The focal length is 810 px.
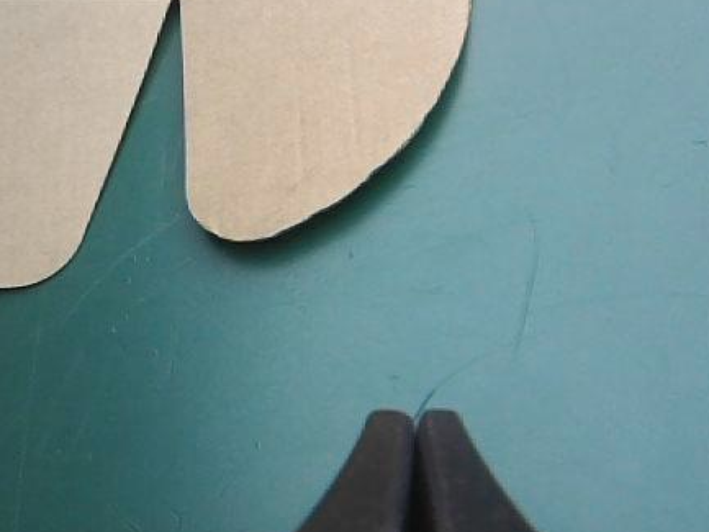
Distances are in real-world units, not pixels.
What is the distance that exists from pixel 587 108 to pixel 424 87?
0.052 meters

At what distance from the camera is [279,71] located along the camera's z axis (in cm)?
26.2

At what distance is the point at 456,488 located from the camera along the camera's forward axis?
0.094 m

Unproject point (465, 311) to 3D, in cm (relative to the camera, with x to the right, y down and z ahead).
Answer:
(3.2, 1.3, 23.3)

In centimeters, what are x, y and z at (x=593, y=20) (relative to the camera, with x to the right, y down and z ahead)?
(7.9, -8.1, 26.2)

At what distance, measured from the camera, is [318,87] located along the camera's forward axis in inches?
10.21

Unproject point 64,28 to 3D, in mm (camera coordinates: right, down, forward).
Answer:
(-95, -78, 274)

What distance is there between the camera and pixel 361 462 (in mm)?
100

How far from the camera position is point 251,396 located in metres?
0.231

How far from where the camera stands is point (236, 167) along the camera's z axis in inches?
9.92

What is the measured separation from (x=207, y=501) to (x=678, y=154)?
17.1cm

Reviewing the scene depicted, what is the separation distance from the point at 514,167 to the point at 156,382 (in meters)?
0.124

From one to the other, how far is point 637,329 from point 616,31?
10.1cm

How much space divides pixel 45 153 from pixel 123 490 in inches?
4.22

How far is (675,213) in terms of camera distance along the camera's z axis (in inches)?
9.36

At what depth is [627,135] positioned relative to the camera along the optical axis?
24.8cm

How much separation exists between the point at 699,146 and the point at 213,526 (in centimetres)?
18.0

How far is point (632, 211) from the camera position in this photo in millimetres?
239
